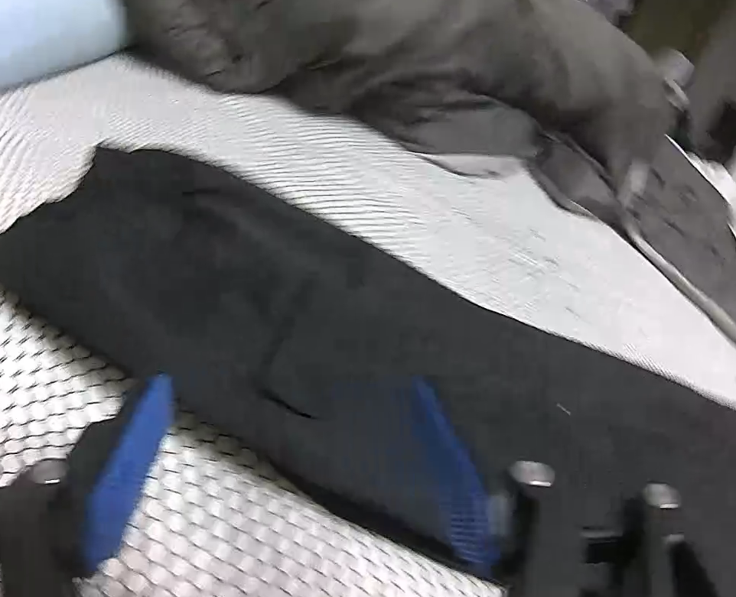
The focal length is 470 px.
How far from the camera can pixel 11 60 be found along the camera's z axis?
337 millimetres

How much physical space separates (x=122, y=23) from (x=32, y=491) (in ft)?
1.975

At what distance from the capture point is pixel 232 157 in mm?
466

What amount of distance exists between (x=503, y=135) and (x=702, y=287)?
54.6 cm

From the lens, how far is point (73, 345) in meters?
0.224

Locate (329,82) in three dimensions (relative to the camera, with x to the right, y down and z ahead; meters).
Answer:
(-0.046, -0.296, 0.606)

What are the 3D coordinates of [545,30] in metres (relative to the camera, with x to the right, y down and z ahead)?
(0.352, -0.491, 0.749)

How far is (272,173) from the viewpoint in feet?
1.562

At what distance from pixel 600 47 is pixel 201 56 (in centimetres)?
77.1

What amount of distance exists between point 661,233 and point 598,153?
0.659 ft

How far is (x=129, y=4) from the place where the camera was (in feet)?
1.462

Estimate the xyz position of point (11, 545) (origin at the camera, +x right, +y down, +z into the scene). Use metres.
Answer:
(-0.054, 0.041, 0.052)

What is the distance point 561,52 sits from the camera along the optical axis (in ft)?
2.503

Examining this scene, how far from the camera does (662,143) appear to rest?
80.8 centimetres

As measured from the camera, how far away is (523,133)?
765 mm

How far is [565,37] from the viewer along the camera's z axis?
2.508 ft

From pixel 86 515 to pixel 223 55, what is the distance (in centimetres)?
60.1

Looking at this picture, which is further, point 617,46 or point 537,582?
point 617,46

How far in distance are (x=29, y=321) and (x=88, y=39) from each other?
406mm
